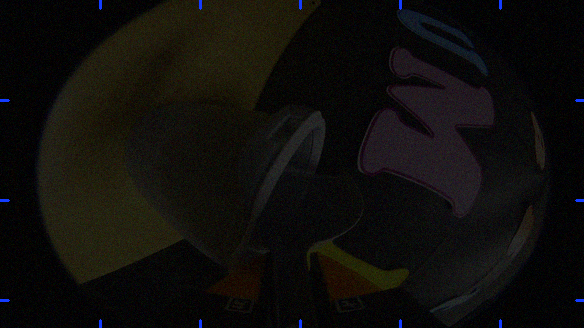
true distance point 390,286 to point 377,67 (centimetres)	57.8
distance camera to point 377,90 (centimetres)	30.7
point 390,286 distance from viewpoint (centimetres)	24.8
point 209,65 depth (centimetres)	28.1
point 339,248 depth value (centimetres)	31.5
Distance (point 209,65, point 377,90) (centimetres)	36.2
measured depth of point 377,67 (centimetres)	30.5
